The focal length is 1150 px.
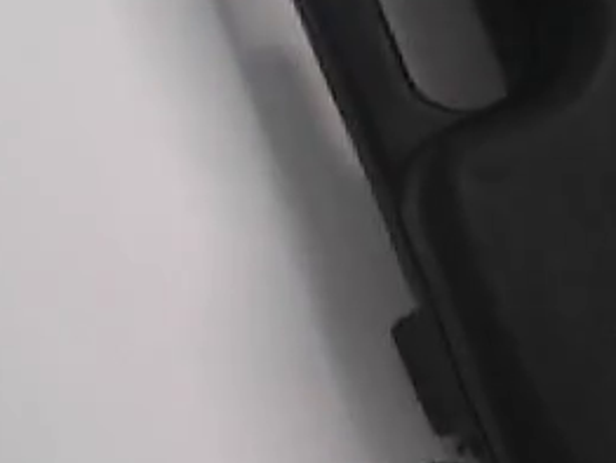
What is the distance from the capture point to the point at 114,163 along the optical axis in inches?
10.35

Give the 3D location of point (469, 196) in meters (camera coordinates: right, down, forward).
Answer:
(0.028, -0.006, 0.203)

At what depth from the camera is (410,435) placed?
255mm

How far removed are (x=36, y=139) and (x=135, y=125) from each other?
0.022 m

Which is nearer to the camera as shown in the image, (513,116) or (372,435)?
(513,116)

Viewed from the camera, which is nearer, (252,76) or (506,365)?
(506,365)

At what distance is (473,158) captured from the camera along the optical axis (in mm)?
204

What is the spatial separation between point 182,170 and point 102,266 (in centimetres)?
2.8

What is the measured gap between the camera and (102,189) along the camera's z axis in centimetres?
26.2

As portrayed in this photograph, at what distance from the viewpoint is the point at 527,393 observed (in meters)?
0.198

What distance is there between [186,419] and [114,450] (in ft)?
0.055

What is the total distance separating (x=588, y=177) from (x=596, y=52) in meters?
0.023

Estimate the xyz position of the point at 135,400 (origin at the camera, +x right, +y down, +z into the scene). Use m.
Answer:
(-0.038, 0.037, 0.256)

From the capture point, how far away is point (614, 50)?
0.205m

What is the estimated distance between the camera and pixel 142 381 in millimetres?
256

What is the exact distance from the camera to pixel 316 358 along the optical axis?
0.257 m

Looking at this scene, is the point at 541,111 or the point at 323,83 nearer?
the point at 541,111

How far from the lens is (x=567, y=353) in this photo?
0.651 feet

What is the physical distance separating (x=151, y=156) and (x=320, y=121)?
39mm

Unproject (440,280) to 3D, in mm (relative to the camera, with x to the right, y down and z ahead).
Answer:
(24, 9, 208)

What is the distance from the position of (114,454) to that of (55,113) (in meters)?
0.077
